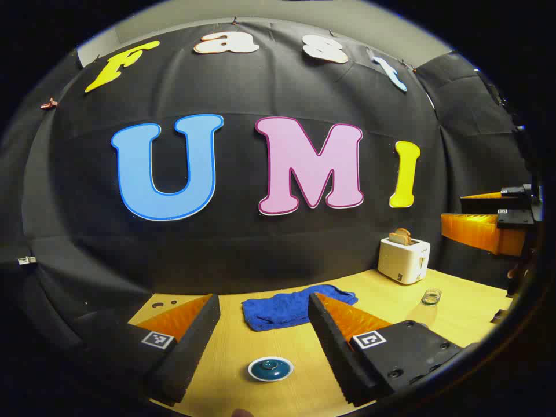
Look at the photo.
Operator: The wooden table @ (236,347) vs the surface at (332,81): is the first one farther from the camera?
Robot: no
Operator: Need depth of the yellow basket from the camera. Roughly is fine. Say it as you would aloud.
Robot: no yellow basket visible
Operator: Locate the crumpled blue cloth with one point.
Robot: (293,310)
